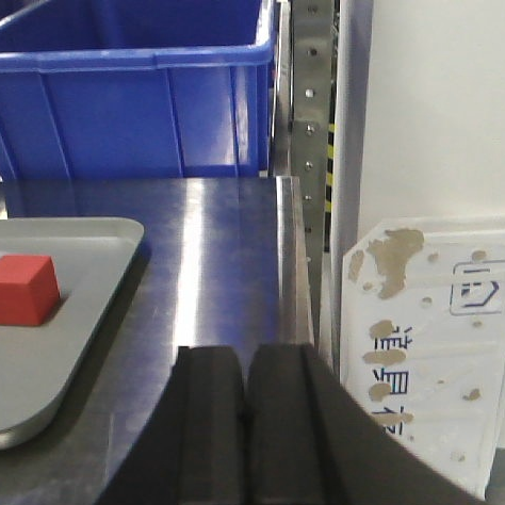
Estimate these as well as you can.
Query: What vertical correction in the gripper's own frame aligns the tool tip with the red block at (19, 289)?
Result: 8.5 centimetres down
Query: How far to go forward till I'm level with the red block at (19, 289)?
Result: 20.6 centimetres
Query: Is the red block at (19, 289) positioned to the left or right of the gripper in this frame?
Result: left
